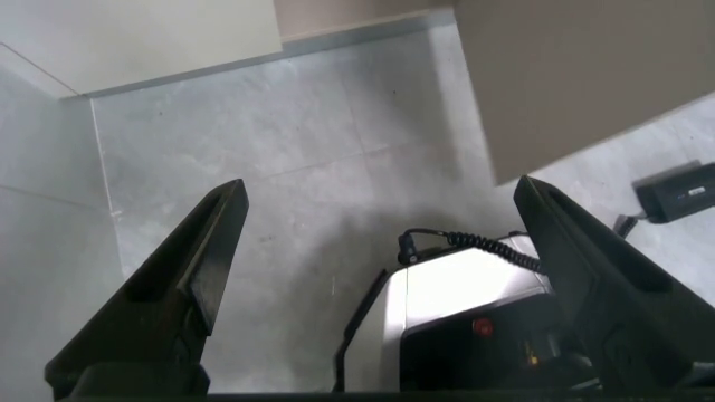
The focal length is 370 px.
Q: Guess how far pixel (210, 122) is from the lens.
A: 808mm
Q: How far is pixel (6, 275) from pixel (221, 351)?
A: 382mm
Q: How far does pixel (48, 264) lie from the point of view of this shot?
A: 554mm
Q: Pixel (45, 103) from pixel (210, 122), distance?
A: 285mm
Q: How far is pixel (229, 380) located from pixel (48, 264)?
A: 387mm
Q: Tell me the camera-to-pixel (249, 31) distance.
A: 644mm
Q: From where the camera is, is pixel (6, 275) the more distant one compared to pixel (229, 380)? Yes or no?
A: no
